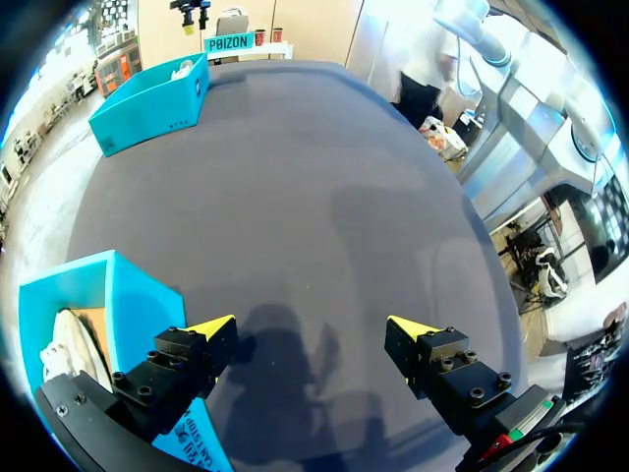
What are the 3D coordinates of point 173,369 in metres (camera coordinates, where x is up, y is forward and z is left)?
(-0.046, 0.051, 0.050)

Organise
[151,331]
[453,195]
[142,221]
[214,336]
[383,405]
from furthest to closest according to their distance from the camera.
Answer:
1. [453,195]
2. [142,221]
3. [383,405]
4. [151,331]
5. [214,336]

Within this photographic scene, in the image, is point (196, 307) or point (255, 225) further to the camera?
point (255, 225)

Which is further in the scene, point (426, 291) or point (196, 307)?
point (426, 291)

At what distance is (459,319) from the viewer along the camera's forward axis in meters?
0.273

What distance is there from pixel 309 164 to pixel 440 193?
30.7cm

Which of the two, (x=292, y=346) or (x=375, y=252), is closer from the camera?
(x=292, y=346)

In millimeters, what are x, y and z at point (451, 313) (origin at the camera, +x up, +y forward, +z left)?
(-121, 277, -233)

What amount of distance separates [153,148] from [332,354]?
545mm

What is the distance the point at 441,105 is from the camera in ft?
6.605

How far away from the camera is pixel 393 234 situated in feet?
1.077

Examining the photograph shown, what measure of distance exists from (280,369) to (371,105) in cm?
73.3

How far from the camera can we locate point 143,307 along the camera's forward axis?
13.3cm

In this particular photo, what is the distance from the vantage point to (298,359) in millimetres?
222

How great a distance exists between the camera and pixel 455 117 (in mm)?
1919

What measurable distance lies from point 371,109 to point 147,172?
640 millimetres

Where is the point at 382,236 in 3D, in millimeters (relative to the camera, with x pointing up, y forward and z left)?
(7, 323, -113)

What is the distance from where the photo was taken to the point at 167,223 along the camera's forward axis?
273 millimetres

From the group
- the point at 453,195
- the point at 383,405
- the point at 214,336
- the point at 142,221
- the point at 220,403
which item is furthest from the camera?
the point at 453,195

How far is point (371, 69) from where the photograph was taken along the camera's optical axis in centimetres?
165.9

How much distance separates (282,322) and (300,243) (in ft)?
0.367

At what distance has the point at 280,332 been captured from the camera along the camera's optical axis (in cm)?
23.4

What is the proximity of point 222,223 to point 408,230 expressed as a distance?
30.6 centimetres
